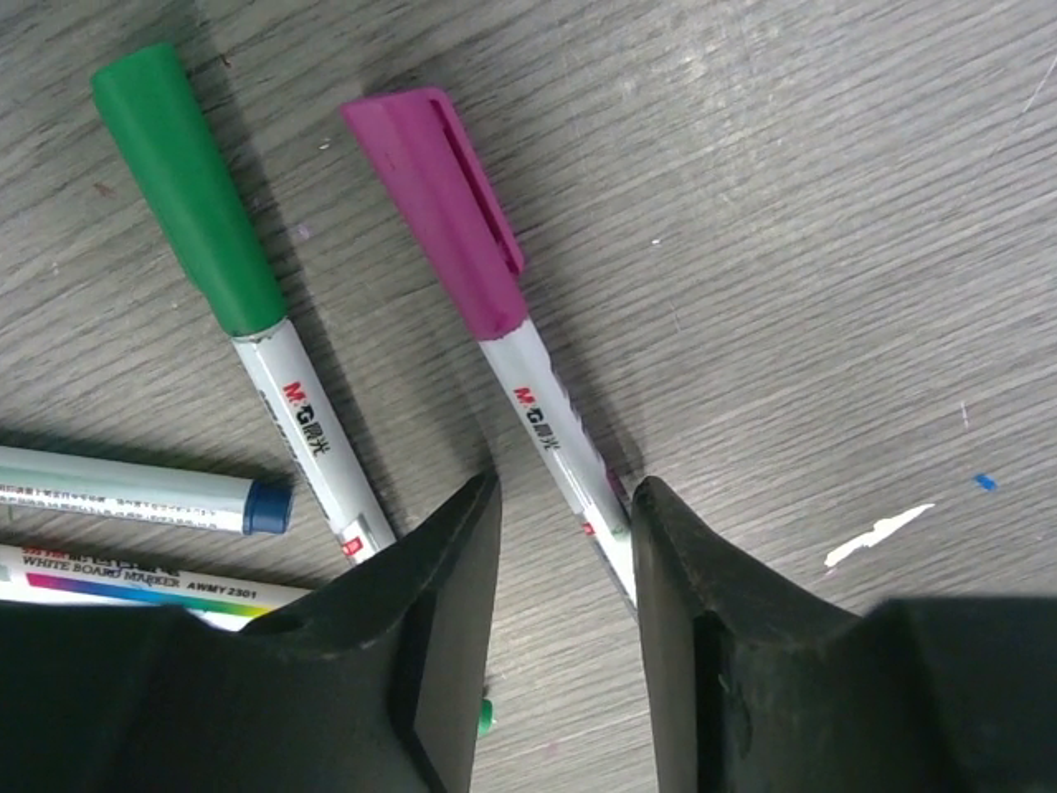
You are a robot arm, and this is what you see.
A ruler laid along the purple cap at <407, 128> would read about 0.040 m.
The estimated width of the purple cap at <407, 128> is 0.014 m.
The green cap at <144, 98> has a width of 0.012 m.
